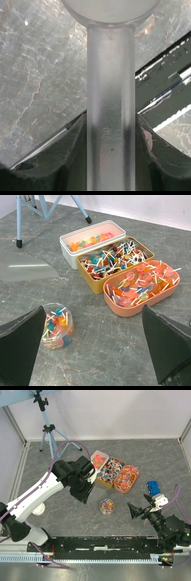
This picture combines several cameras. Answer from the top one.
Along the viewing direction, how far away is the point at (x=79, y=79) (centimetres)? ~36.6 cm.
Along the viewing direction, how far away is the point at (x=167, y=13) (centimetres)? ~31.6 cm.
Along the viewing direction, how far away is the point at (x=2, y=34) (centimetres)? ~31.5 cm.
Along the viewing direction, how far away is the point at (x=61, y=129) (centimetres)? ~42.5 cm.
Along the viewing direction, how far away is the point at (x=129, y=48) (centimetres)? ~11.4 cm.
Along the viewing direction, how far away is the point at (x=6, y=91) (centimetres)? ~36.8 cm.
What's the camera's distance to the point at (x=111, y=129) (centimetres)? ~11.6 cm.
